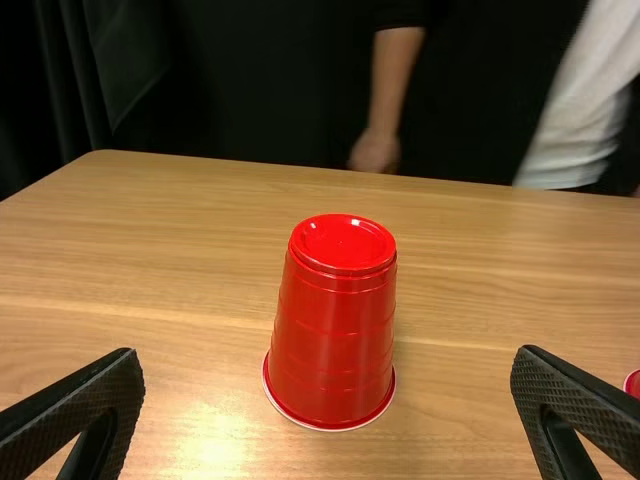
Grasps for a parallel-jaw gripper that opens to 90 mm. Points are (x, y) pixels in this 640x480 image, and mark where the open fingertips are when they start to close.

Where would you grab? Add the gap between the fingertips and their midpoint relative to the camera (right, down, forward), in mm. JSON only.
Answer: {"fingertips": [[264, 284], [413, 303]], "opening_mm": 88, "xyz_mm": [9, 33, 232]}

